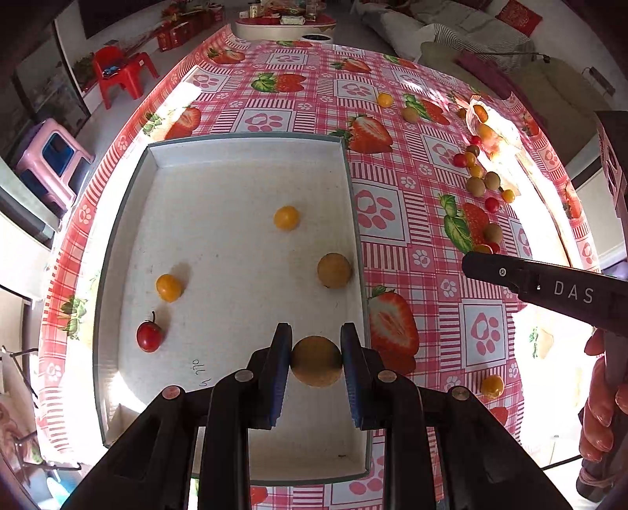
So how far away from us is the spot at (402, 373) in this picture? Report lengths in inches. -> 7.1 in
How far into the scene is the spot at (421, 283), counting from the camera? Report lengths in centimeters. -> 20.9 cm
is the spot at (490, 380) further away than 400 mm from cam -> no
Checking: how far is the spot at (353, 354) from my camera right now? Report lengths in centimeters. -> 9.2 cm
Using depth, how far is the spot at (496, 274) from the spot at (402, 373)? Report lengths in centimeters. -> 10.9 cm
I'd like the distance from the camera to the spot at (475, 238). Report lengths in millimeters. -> 237 mm
